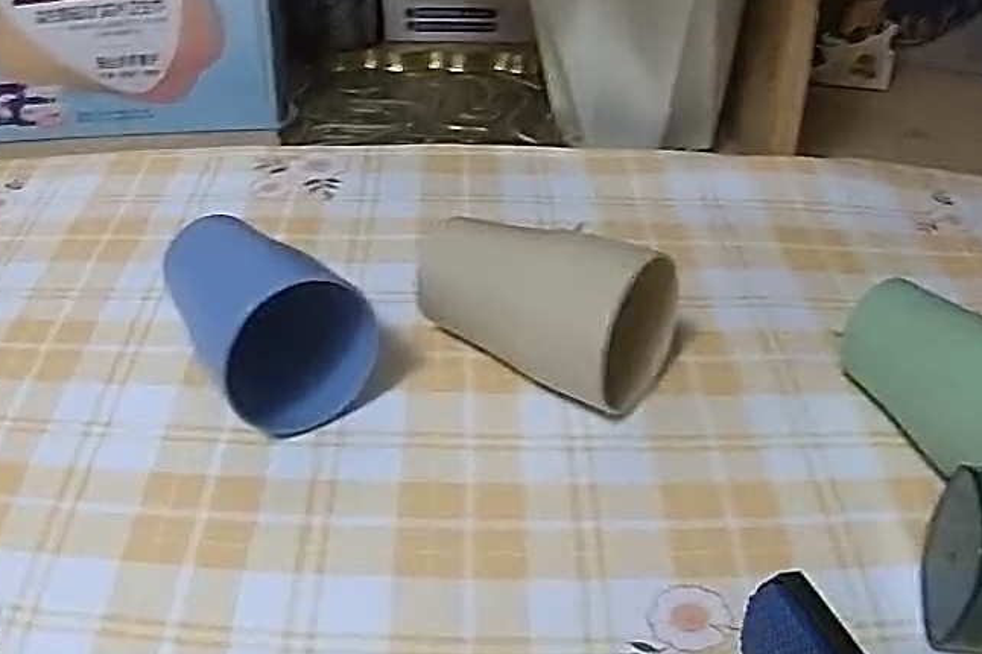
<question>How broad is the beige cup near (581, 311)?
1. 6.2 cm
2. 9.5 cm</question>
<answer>1</answer>
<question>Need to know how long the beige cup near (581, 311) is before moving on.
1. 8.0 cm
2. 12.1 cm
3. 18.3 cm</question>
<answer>2</answer>
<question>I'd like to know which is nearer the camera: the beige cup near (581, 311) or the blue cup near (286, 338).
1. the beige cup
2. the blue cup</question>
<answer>1</answer>
